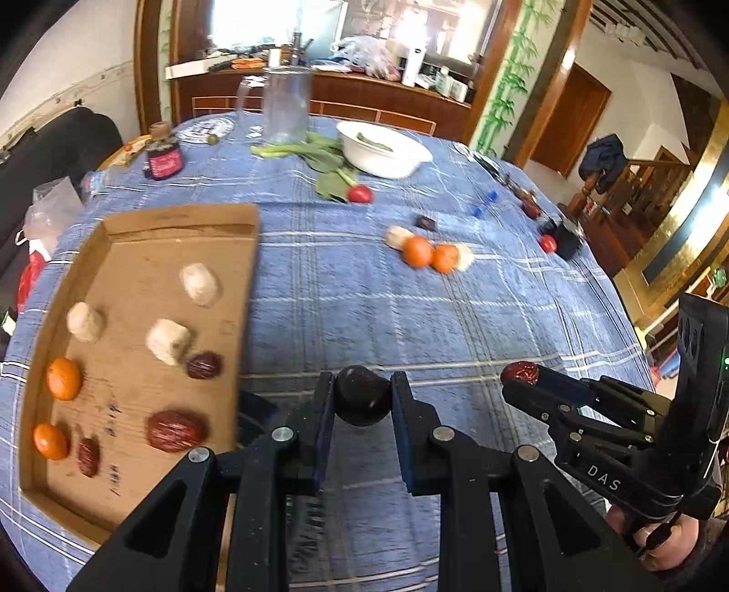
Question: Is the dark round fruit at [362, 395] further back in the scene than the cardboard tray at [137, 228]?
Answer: no

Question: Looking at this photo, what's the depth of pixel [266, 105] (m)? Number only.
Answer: 0.335

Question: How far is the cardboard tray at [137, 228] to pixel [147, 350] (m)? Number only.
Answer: 0.151

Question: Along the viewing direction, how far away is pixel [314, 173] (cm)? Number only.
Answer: 37.0

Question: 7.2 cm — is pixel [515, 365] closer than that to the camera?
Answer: no

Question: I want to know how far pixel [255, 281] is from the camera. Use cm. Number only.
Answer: 24.1

